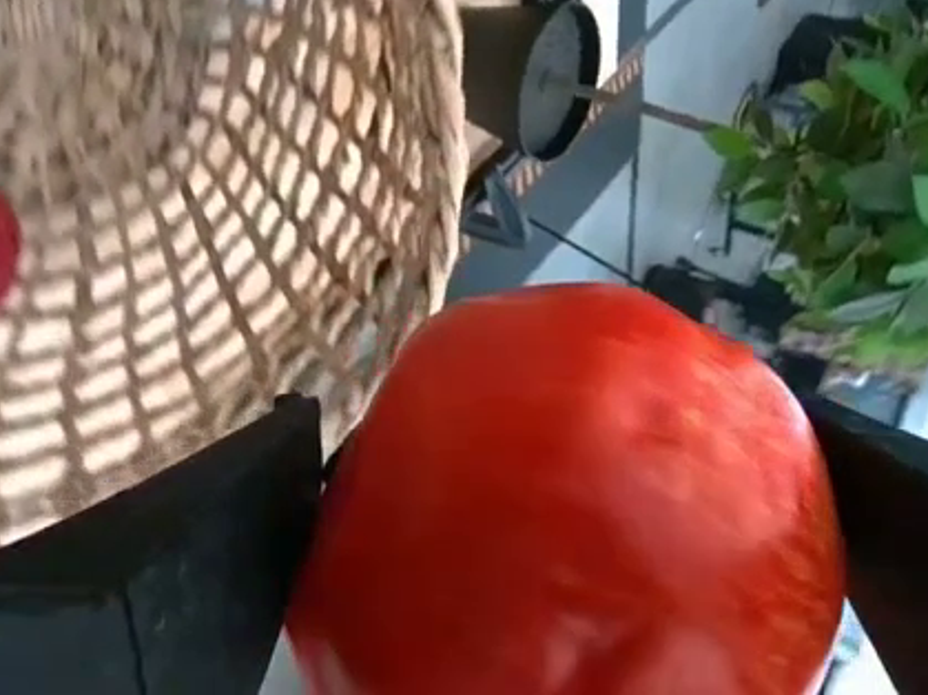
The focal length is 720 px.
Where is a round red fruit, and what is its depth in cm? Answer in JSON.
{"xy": [572, 496], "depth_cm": 7.4}
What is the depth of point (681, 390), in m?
0.083
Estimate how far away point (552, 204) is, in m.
2.756
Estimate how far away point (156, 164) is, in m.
0.370
